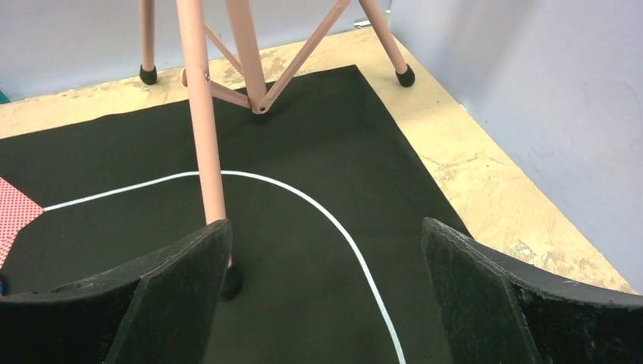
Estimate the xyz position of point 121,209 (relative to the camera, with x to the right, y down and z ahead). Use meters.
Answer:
(-0.190, 0.021, 0.301)

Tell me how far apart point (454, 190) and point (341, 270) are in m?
0.133

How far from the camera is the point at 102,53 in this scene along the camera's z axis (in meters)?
0.411

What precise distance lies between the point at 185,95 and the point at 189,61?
24.5cm

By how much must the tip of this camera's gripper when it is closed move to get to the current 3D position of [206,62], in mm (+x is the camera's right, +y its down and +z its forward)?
(-68, -97, 41)

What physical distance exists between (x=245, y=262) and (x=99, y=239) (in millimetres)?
132

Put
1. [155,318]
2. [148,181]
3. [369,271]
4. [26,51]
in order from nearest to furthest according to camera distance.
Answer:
[155,318] → [369,271] → [148,181] → [26,51]

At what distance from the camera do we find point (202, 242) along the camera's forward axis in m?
0.115

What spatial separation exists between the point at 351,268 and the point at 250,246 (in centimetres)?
8.6

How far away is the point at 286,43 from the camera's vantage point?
1.626 ft

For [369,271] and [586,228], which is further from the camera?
[586,228]

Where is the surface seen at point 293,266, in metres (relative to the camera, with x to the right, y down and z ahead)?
(-0.028, 0.064, 0.264)

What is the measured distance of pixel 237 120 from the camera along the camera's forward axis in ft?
1.224

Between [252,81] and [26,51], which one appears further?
[26,51]

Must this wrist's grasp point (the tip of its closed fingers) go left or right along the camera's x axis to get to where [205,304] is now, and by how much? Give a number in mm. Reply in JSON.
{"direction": "left", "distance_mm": 42}

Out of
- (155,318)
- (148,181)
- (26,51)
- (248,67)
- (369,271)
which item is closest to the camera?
(155,318)

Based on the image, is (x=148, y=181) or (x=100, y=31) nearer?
(x=148, y=181)

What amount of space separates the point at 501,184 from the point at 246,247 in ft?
0.792

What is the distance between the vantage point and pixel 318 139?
13.87 inches

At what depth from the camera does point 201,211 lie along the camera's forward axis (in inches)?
11.76

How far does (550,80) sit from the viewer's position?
11.15 inches

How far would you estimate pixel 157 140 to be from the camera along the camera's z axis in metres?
0.355

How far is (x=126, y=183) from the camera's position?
1.050 ft

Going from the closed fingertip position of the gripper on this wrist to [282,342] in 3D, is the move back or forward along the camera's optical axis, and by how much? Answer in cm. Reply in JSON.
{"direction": "forward", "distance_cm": 8.1}

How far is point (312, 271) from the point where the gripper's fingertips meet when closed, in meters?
0.121

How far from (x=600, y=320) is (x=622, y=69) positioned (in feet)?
0.867

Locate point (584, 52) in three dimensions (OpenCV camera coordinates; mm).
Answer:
(198, -103, 250)
